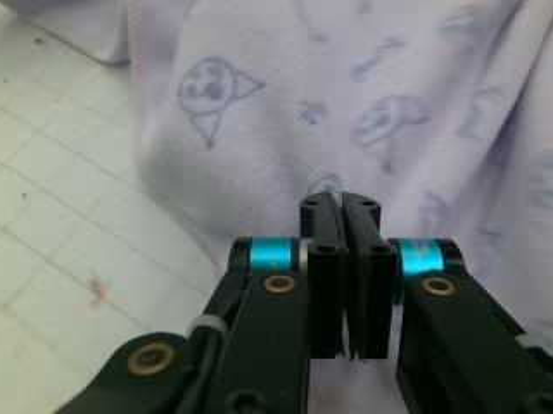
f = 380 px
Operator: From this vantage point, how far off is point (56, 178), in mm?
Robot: 157mm
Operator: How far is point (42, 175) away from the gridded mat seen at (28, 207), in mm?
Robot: 15mm
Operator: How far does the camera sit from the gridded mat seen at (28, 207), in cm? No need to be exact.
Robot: 15cm
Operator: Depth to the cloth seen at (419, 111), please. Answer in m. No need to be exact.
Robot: 0.15m
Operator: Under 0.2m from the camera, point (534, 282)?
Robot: Yes
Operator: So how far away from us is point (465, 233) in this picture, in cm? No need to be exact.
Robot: 13cm
